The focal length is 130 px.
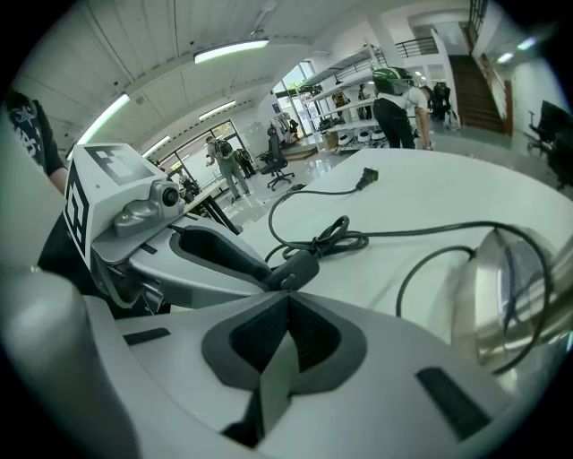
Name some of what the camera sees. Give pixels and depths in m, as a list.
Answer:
- plug (367,176): 0.207 m

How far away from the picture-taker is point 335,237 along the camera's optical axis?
0.136 m

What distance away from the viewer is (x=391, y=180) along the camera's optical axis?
0.190m

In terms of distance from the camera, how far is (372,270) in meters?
0.111

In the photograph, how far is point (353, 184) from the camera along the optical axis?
0.231 meters

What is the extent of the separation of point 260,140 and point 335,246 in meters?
5.184

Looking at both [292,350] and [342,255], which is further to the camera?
[342,255]

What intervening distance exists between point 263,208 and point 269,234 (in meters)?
2.179

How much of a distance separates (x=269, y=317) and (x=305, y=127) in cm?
530.6

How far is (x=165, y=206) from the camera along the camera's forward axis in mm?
100

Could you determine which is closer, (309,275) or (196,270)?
(196,270)

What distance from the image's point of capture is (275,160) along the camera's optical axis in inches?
97.60

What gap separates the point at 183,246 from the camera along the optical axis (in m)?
0.111

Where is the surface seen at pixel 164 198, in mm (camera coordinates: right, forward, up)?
(-116, 98, 26)

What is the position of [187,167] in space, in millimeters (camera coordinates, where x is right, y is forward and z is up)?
(-3527, 3850, 2072)

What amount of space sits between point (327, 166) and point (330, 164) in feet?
0.276

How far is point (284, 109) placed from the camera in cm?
387.7

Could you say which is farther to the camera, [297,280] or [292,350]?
[297,280]
